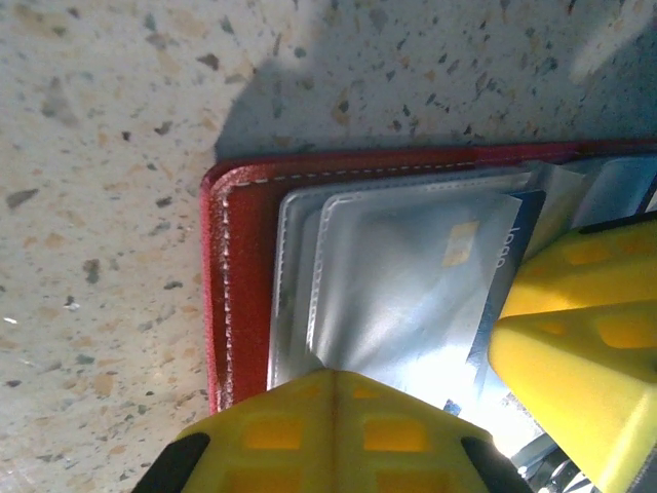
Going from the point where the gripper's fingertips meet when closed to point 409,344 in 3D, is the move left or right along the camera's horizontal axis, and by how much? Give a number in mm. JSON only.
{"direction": "right", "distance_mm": 19}

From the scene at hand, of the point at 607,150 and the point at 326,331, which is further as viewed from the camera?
the point at 607,150

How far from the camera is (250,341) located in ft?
0.256

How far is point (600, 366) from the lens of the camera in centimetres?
8.1

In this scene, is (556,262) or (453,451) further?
(556,262)

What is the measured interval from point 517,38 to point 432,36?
0.023 metres

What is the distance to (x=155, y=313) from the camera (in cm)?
7.0

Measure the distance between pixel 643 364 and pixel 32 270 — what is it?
107mm

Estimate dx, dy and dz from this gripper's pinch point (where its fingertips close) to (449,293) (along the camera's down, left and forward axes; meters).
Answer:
(-0.022, -0.029, 0.006)

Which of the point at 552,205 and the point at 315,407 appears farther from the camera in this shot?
the point at 552,205

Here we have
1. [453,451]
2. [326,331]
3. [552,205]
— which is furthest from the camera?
[552,205]

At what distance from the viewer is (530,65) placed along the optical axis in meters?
0.085

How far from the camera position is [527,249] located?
0.375 feet

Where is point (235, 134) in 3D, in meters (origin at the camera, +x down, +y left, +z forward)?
(-0.017, 0.014, 0.061)

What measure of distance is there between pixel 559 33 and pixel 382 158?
1.97 inches

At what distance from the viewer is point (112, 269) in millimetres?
62

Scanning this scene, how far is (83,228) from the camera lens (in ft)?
0.186

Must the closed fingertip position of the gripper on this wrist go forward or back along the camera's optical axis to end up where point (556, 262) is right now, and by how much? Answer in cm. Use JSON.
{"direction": "forward", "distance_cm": 2.2}

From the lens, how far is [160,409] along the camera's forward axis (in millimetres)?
82

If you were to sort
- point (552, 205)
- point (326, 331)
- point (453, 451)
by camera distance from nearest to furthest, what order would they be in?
point (453, 451)
point (326, 331)
point (552, 205)

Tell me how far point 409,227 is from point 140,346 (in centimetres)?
5.6

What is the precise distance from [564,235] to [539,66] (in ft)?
0.190

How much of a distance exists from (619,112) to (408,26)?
3.30 inches

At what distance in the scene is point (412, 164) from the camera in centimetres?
7.9

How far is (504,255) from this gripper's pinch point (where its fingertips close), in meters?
0.056

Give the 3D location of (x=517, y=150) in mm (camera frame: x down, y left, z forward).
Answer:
(-22, -44, 93)

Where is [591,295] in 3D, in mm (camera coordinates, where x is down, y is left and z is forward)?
(13, -70, 106)
